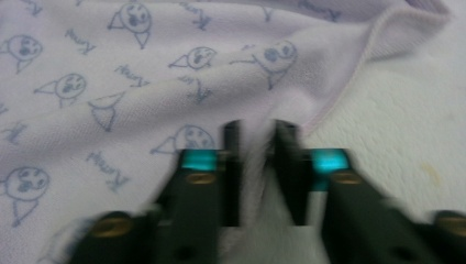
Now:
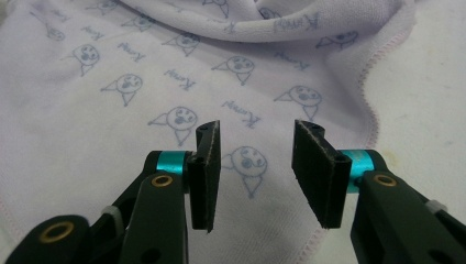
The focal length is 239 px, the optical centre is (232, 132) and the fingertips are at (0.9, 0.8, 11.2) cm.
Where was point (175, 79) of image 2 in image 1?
[125, 78]
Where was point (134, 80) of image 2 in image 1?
[77, 82]
